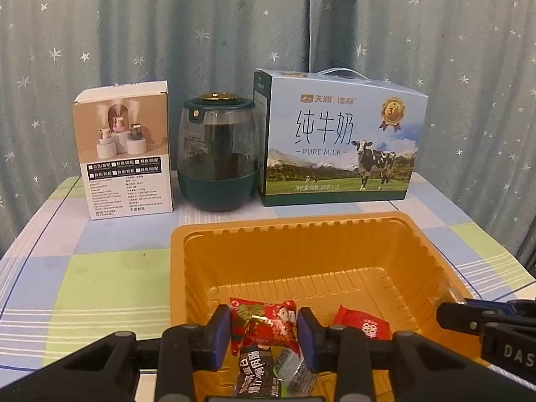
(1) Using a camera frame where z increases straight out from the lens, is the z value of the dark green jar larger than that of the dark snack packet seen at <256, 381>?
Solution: Yes.
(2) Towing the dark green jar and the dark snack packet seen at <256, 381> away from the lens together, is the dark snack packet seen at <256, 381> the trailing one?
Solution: Yes.
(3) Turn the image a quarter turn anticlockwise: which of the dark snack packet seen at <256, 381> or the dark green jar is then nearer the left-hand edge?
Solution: The dark green jar.
